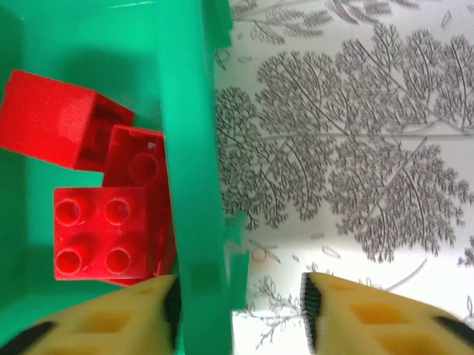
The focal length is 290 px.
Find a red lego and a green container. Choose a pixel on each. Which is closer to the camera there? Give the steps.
Red lego: at (56, 122), depth ≈ 11.4 cm
Green container: at (144, 53), depth ≈ 14.3 cm
Compare the depths: 11.4 < 14.3
Closer to the camera: red lego
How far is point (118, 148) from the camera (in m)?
0.119
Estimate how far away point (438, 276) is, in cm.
12.7
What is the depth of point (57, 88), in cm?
11.4
